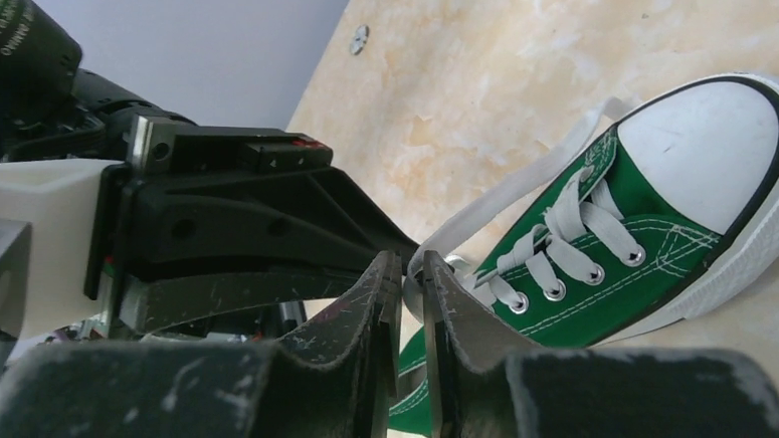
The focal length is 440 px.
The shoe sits 0.101m from the gripper's fingertips.
